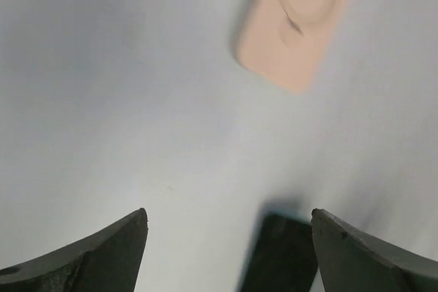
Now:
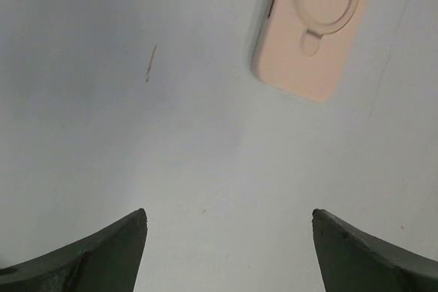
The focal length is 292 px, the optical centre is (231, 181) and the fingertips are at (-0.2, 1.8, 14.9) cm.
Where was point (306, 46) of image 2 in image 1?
[287, 35]
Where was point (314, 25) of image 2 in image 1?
[294, 15]
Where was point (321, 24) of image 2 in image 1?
[301, 15]
